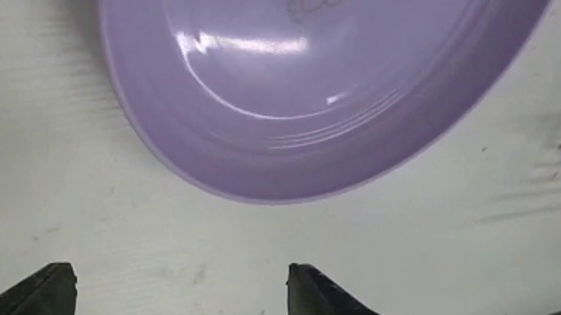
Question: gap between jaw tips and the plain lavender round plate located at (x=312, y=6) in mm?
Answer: 137 millimeters

